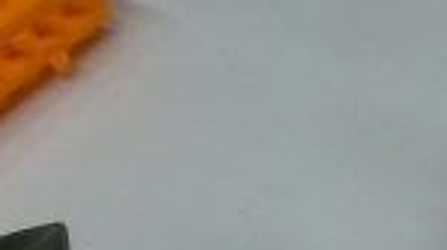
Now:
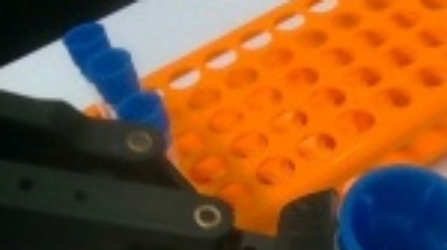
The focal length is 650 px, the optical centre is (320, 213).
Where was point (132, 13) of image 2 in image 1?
out of view
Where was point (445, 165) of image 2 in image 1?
[10, 115]
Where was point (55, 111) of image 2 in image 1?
moved
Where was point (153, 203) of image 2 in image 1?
out of view
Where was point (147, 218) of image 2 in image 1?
out of view
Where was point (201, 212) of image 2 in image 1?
out of view
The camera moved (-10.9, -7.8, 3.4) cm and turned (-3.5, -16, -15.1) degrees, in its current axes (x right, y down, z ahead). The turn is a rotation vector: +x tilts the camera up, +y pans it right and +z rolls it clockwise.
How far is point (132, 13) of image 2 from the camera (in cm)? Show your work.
Match in image 1: out of view, so can't triangulate
Depth ≈ 47.5 cm
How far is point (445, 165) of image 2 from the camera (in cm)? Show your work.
Match in image 1: (10, 115)
Lens distortion: small
Without the rotation = (10, 115) rotated by (3.5, 16, 15.1) degrees = (244, 34)
Parallax in x = 244 − 445 = -201 px
Pixels from centre = 244 − 320 = -76 px
Depth = (focal length × move right − pixels from centre × move ahead) ÷ parallax = (650 × (-10.9) − (-76) × 3.4) ÷ (-201) = (-7085 − (-258.4)) ÷ (-201) = -6826.6 ÷ (-201) = 34.0 cm
